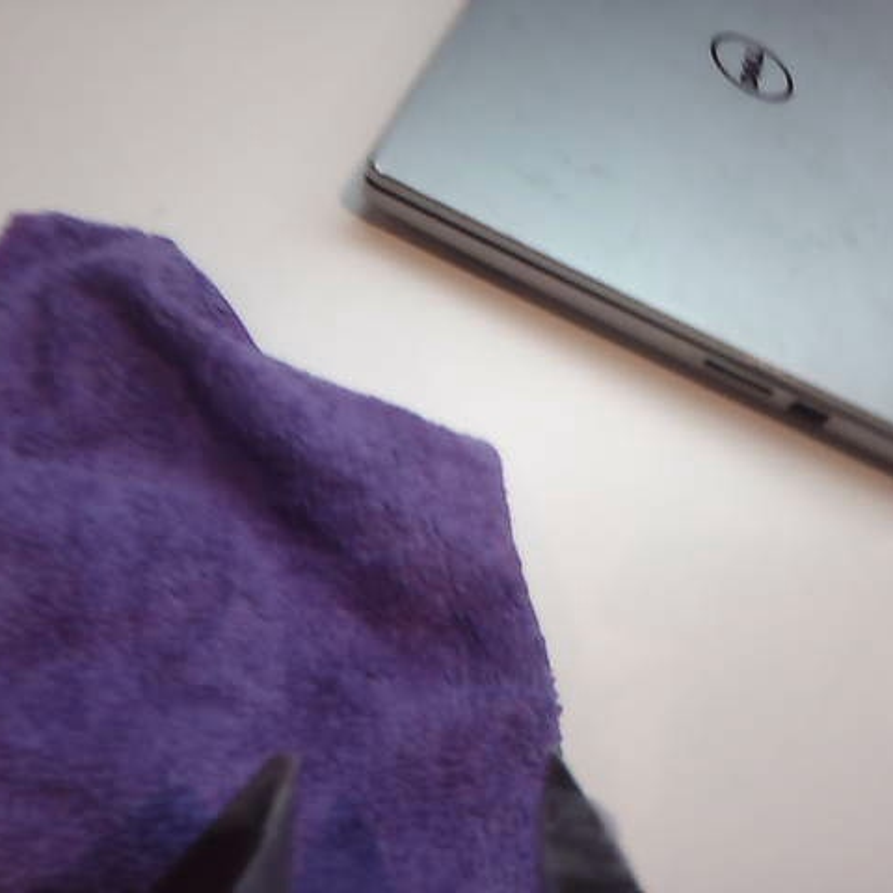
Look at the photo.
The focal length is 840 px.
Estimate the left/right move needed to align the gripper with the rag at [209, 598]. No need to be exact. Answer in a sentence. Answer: To line the gripper up with the rag at [209, 598], it needs to move 48 millimeters left.
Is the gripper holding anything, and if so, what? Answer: The gripper's fingers are open over the cloth, and it doesn't appear to be holding anything.
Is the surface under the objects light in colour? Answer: Yes, it's pale.
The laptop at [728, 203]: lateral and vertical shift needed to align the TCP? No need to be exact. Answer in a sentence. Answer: The in-plane displacement between the gripper axis and the laptop at [728, 203] amounts to 88 millimeters right and 10 millimeters up.
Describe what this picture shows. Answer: A purple cloth and part of a closed silver Dell laptop lie on a pale surface, with the dark tips of a gripper at the bottom edge.
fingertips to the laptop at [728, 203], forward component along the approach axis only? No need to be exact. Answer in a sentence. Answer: The approach depth from the fingertips to the laptop at [728, 203] is about 242 millimeters.
